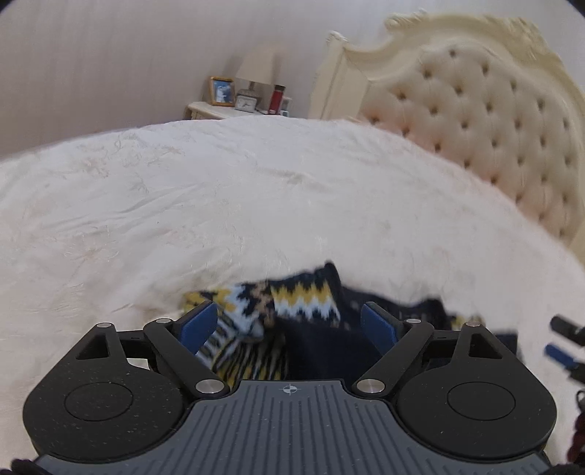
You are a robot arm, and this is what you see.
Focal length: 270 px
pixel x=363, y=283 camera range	0.310 m
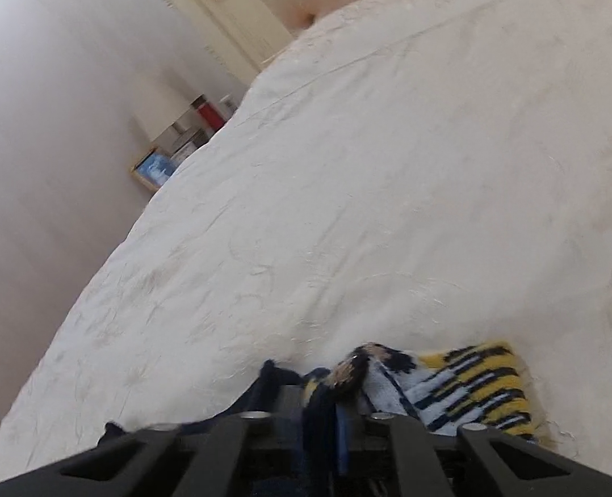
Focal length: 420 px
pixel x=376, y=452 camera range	0.085 m
